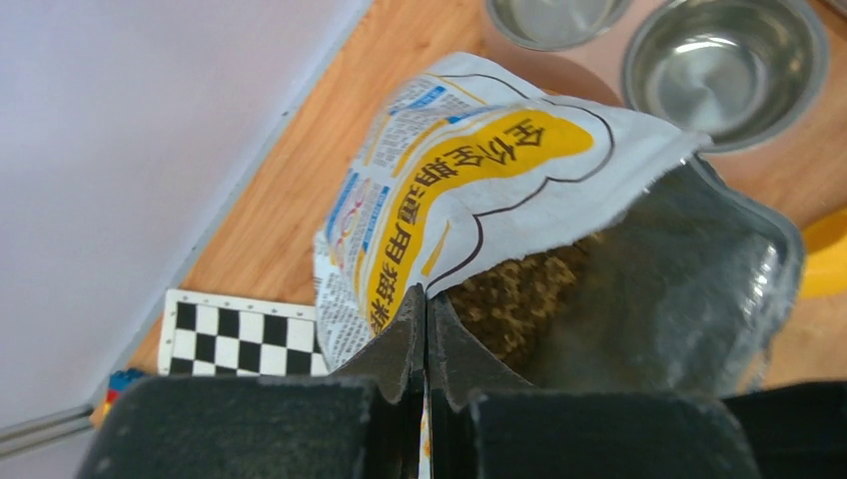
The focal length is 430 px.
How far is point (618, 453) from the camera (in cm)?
3.1
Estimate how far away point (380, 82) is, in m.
0.487
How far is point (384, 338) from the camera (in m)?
0.097
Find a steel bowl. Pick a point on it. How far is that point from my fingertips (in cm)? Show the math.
Where the fingertips would meet: pixel (427, 294), depth ≈ 14.9 cm
Steel bowl: pixel (548, 25), depth ≈ 42.1 cm
Forward = object depth − fingertip depth = 42.1 − 14.9 = 27.2 cm
Right of the fingertips ≈ 11.7 cm
Down from the fingertips ≈ -23.2 cm
Total distance = √(forward² + right² + down²) = √(27.2² + 11.7² + (-23.2)²) = 37.6 cm
